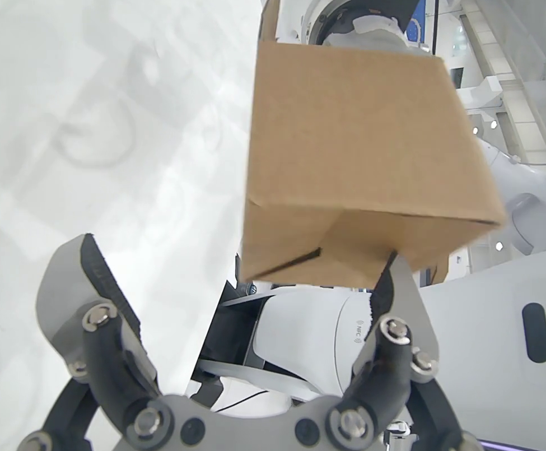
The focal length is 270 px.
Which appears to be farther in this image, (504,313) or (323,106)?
(504,313)

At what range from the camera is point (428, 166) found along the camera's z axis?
0.09 metres

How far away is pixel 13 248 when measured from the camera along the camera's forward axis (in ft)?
0.53

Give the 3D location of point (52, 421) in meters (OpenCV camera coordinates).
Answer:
(-0.060, 0.054, 0.062)

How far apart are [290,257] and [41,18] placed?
249 millimetres

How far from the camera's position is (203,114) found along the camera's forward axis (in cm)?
36.9

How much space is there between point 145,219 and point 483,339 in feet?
1.41

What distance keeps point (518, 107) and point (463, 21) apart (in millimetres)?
2014

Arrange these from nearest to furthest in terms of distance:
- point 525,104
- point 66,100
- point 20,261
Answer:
point 20,261
point 66,100
point 525,104

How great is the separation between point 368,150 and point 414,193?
18 millimetres

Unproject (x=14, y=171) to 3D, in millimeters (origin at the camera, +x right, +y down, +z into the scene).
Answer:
(-174, -38, 164)

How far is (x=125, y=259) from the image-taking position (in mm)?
250

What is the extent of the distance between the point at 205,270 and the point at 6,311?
23.8 centimetres

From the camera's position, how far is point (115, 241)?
0.787ft

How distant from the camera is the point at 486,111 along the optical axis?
15.146 feet

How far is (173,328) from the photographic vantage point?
0.31 m

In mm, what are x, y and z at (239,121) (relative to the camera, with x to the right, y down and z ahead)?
(-58, -177, 463)

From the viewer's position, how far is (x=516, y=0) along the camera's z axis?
4272 mm

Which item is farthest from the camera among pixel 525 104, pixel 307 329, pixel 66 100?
pixel 525 104

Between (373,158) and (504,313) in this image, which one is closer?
(373,158)

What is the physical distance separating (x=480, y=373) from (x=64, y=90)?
20.24 inches

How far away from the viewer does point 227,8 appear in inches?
16.25

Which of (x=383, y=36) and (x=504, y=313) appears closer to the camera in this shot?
(x=383, y=36)
